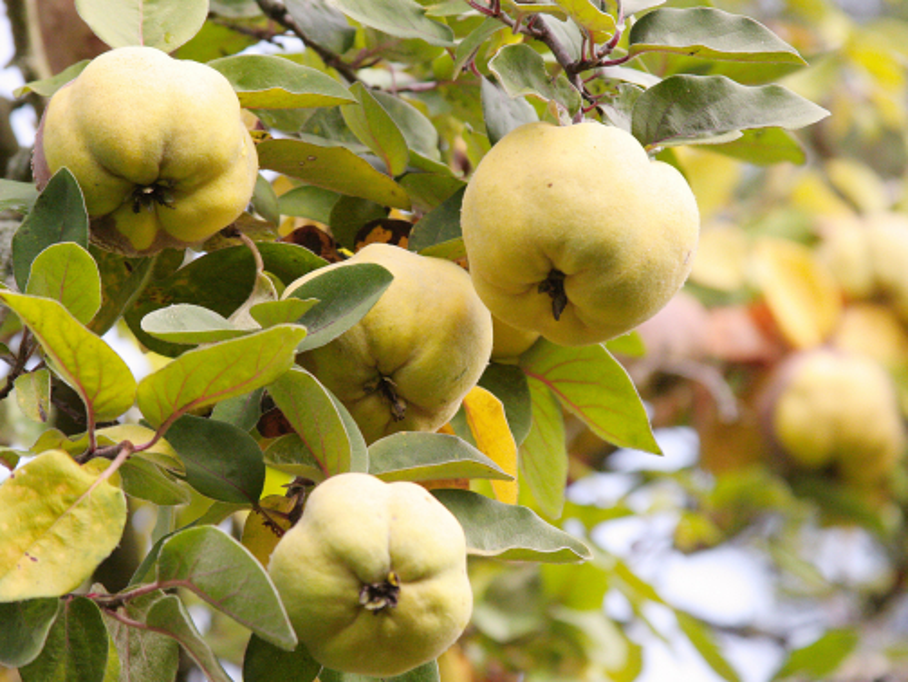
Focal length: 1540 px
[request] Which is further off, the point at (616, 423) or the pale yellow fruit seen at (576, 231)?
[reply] The point at (616, 423), it's more distant.
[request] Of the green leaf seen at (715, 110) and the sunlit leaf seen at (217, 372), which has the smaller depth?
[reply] Looks like the sunlit leaf.
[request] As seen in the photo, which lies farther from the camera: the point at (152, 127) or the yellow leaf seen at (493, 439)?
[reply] Looks like the yellow leaf seen at (493, 439).
